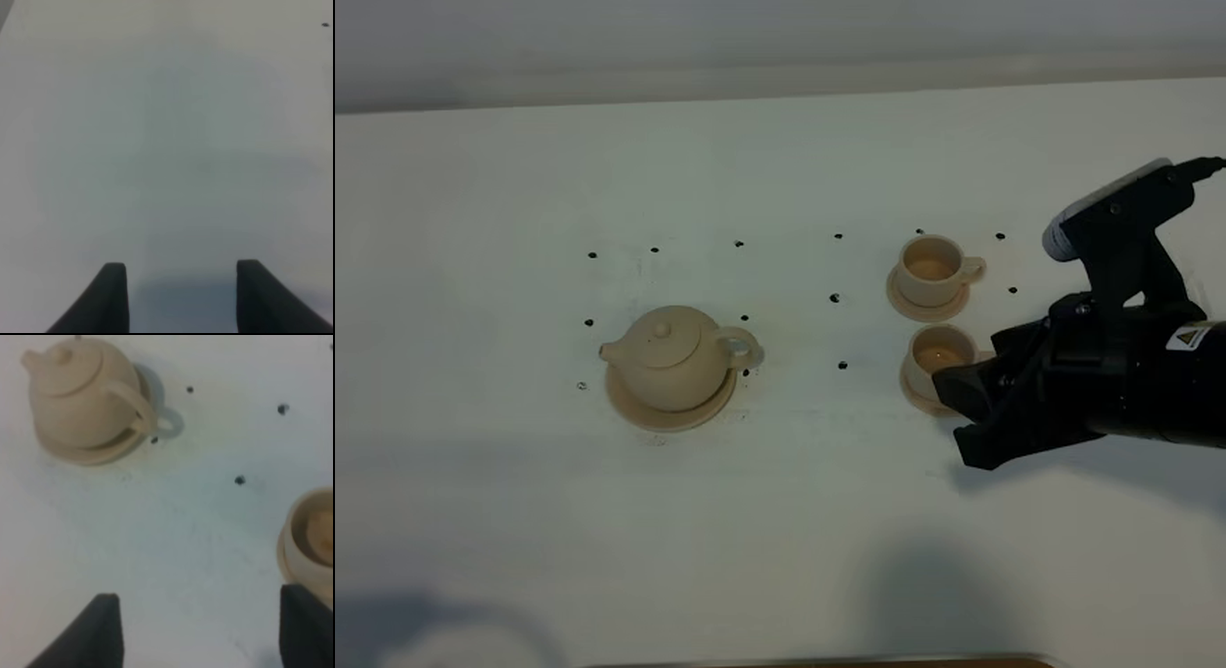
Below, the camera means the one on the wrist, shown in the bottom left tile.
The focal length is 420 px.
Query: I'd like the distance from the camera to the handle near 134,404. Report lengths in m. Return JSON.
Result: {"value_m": 0.307}
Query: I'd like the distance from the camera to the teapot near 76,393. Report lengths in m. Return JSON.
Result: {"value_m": 0.308}
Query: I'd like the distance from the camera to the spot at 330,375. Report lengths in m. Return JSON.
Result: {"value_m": 0.351}
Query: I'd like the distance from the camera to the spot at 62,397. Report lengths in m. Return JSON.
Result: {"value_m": 0.311}
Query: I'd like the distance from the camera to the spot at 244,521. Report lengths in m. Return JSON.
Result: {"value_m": 0.315}
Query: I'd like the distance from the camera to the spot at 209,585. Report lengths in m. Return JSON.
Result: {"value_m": 0.301}
